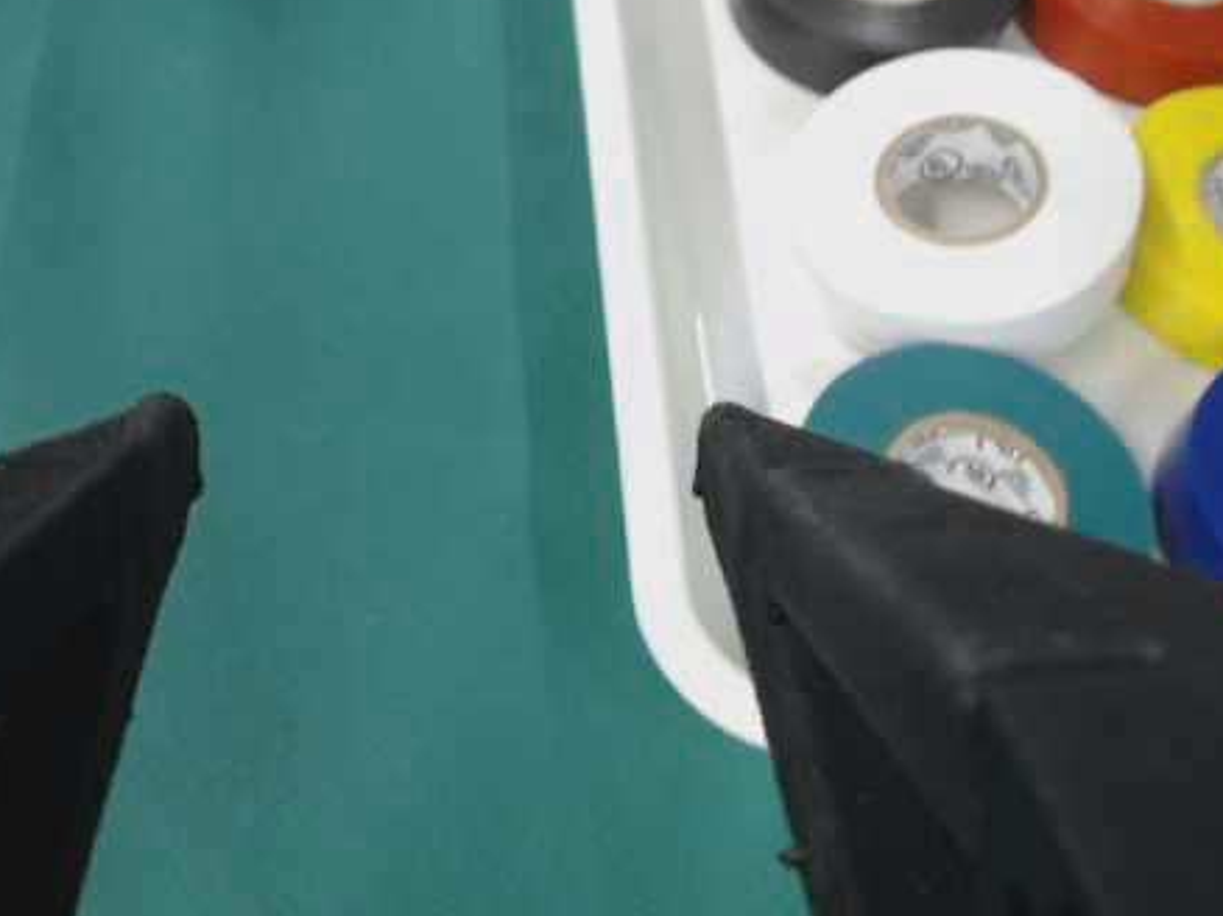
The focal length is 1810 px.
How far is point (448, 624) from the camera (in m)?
0.36
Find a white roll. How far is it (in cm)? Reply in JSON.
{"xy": [967, 188], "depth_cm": 41.8}
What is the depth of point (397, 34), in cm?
45.2
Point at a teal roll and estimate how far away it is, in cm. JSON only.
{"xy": [981, 420], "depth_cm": 36.9}
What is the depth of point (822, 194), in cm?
39.9
